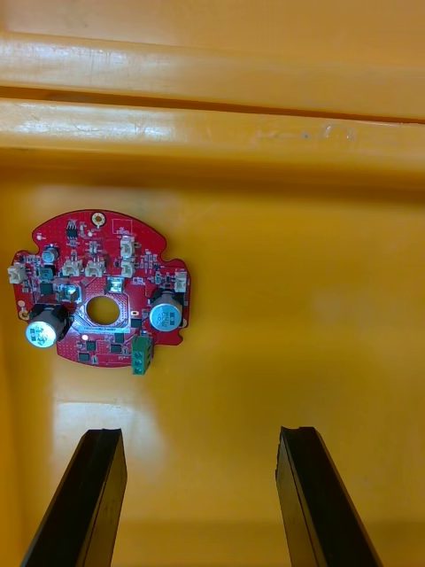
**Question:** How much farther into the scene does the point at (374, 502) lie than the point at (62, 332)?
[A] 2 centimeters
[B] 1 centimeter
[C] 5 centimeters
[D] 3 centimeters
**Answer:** [C]

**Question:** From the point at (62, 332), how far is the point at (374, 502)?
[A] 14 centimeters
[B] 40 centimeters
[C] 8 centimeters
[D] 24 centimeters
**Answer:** [D]

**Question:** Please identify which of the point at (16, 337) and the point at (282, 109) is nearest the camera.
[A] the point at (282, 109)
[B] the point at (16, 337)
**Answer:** [A]

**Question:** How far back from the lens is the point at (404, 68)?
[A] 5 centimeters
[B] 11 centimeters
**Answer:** [B]

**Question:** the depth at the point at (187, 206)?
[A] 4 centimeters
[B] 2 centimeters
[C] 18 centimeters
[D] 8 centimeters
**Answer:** [C]

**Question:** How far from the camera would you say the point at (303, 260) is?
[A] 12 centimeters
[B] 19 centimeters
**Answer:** [B]

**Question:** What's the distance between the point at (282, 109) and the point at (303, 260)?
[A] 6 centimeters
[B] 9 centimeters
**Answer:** [B]

